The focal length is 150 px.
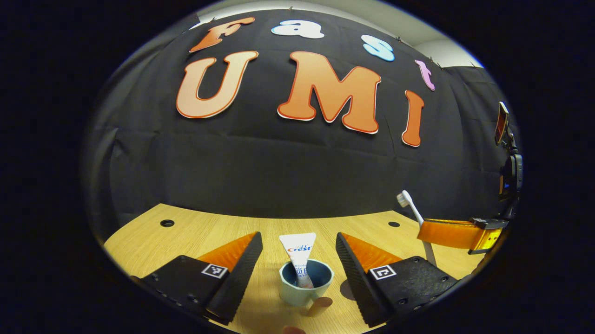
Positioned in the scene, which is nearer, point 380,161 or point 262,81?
point 262,81

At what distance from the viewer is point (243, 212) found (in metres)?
0.521

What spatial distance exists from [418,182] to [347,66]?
2.442 ft

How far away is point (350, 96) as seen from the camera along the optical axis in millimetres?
458

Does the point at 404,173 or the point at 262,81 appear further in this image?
the point at 404,173

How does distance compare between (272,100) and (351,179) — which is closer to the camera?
(272,100)

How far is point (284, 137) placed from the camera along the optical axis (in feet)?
1.553

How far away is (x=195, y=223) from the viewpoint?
1.331ft

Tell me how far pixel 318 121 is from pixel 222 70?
16.63 inches

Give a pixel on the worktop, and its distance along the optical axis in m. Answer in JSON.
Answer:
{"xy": [200, 234], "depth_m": 0.349}

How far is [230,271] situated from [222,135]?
472 mm

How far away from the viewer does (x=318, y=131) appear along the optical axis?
483 mm

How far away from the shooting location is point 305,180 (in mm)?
522

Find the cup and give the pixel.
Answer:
(303, 292)

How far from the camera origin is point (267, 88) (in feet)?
1.382

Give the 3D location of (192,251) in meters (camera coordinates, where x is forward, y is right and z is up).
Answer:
(0.259, -0.273, -0.246)

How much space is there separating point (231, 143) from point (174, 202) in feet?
1.347

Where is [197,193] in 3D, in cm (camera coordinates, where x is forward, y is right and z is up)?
(47.9, -38.4, -10.8)

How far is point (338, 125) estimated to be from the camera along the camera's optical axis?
48.6cm
